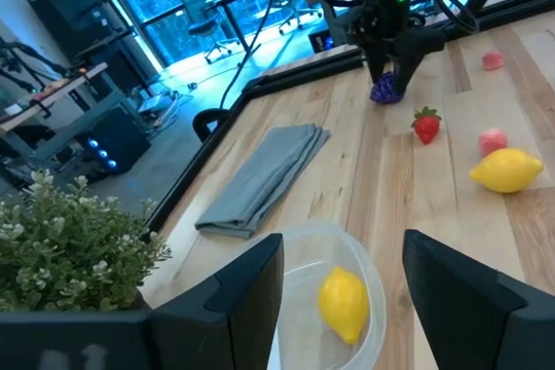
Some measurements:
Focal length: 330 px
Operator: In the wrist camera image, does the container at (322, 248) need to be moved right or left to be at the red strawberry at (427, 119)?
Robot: Right.
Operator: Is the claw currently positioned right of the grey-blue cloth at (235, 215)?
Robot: Yes.
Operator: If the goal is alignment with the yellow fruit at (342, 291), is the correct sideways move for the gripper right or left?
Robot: Right.
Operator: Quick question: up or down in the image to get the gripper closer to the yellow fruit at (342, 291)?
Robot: Down.
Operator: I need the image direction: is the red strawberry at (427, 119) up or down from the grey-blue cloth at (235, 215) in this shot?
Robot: Up.
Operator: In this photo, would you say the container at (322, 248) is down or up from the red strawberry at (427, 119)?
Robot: Down.
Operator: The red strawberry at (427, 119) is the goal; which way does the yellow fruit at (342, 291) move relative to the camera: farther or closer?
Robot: Farther.
